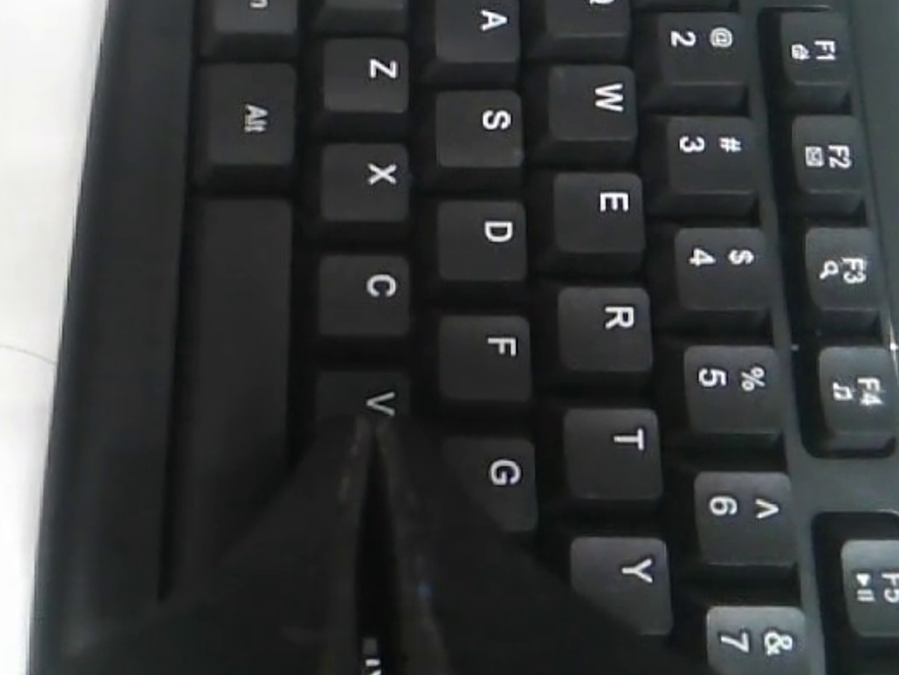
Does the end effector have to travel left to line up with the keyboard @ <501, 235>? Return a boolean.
False
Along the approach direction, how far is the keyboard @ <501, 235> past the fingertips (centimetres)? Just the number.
2.8
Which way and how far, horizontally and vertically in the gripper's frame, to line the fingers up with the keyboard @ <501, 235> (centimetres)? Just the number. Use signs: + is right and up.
[2.1, 3.4]
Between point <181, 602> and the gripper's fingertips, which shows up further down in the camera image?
Point <181, 602>
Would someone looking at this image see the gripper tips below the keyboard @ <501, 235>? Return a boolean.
True
